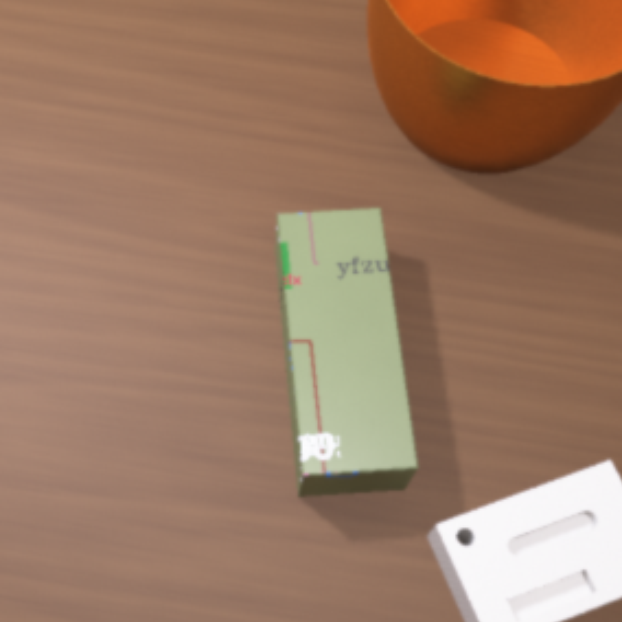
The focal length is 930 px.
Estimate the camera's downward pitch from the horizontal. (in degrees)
Approximately 63 degrees
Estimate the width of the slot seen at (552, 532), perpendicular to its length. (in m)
Approximately 0.010m
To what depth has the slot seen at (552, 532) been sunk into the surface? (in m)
Approximately 0.008m
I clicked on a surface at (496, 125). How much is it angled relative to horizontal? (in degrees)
Approximately 85 degrees
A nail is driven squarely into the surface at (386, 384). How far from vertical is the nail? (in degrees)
Approximately 0 degrees
